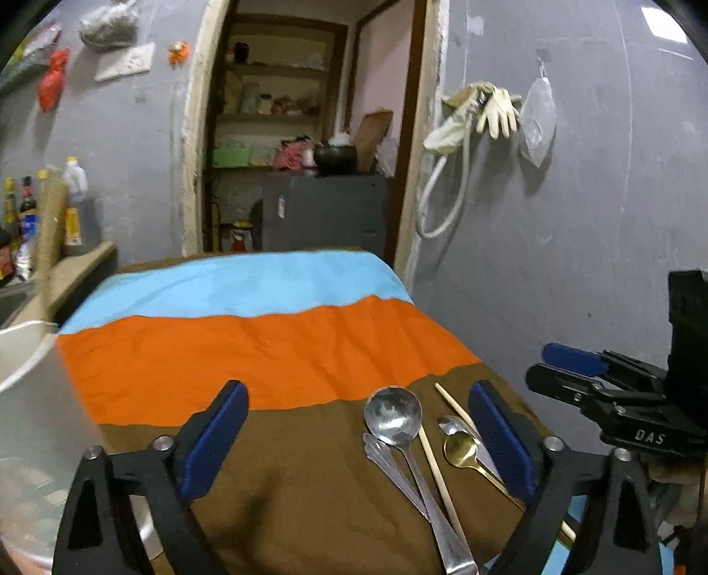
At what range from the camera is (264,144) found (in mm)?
1795

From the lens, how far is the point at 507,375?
759mm

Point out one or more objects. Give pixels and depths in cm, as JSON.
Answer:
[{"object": "striped cloth", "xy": [262, 354], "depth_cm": 26.4}]

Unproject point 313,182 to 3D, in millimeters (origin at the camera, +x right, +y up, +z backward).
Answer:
(-168, 437, -1120)

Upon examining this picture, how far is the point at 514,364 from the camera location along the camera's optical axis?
73.6 centimetres

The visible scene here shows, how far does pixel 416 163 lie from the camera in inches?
35.01

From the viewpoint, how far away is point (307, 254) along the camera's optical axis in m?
0.468

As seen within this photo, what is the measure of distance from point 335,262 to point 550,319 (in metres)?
0.589

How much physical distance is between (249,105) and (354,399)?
206.2cm

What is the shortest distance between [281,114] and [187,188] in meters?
1.451

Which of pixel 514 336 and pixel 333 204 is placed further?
pixel 333 204

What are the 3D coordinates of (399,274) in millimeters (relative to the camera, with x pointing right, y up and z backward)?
(170, 49, -1065)

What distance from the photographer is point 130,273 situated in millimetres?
353

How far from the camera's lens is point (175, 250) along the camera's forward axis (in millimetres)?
674

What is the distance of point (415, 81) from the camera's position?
0.806 meters

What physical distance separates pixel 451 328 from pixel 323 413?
34.79 inches

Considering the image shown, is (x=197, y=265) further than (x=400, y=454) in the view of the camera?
Yes

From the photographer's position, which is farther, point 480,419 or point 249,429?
point 249,429
